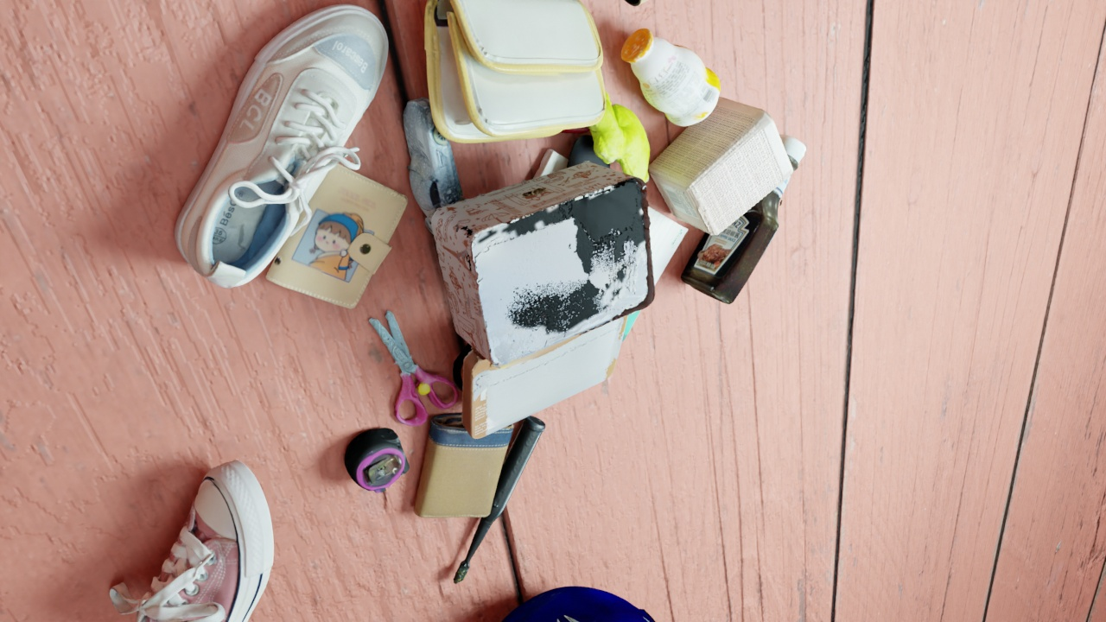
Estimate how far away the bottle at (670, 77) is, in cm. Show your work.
Edge pixels: (629, 35), (709, 115)
Actual size ≈ 11.0 cm
Apparent size = √((709 - 629)² + (115 - 35)²) = 113 px
Focal length ≈ 790 px
Distance from the camera = focal length · actual size / apparent size = 790 · 11.0 / 113 = 76.9 cm
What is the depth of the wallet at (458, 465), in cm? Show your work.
Edge pixels: (458, 413), (439, 517)
Actual size ≈ 11.3 cm
Apparent size = √((458 - 439)² + (517 - 413)²) = 106 px
Distance from the camera = focal length · actual size / apparent size = 790 · 11.3 / 106 = 84.2 cm
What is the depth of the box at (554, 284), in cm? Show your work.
Edge pixels: (528, 179), (564, 400)
Actual size ≈ 20.9 cm
Apparent size = √((564 - 528)² + (400 - 179)²) = 224 px
Distance from the camera = focal length · actual size / apparent size = 790 · 20.9 / 224 = 73.7 cm
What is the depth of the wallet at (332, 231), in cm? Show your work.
Edge pixels: (377, 182), (307, 295)
Actual size ≈ 11.5 cm
Apparent size = √((377 - 307)² + (295 - 182)²) = 133 px
Distance from the camera = focal length · actual size / apparent size = 790 · 11.5 / 133 = 68.3 cm
